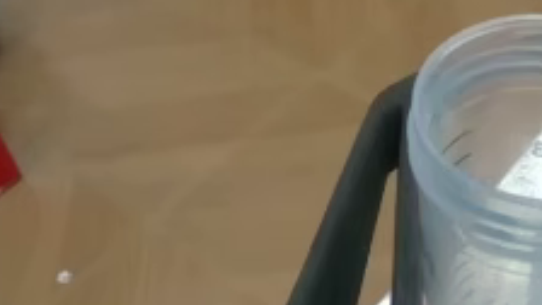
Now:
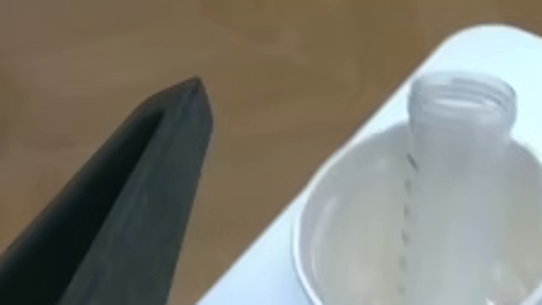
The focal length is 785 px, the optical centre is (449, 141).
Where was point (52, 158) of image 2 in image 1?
[89, 168]
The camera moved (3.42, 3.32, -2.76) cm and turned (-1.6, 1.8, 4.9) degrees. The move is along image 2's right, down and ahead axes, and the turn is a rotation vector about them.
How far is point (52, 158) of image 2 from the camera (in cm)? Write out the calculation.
Same point in image 1: (89, 168)
Lens distortion: small
Without the rotation = (89, 168) rotated by (1.6, -1.8, -4.9) degrees = (62, 178)
Parallax in y = 178 - 158 = 20 px
Pixels from centre = 178 - 141 = 37 px
Depth = (focal length · move down - pixels from centre · move ahead) / parallax = (785 · 3.32 - 37 · (-2.76)) / 20 = (2606.2 - (-102.12)) / 20 = 2708.32 / 20 = 135.4 cm
